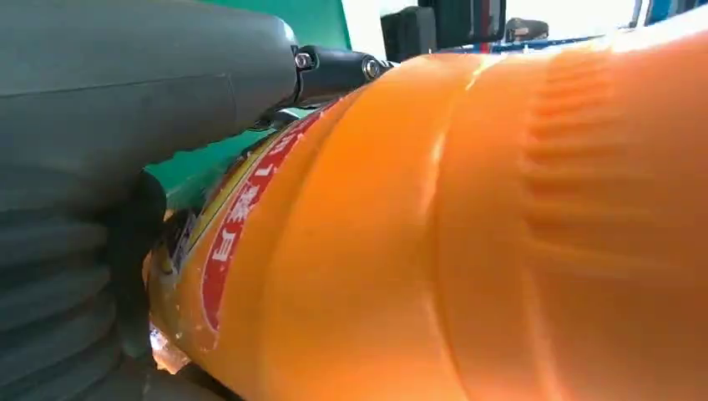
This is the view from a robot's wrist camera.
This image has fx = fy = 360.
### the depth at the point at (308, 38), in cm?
I'd say 53.5 centimeters.

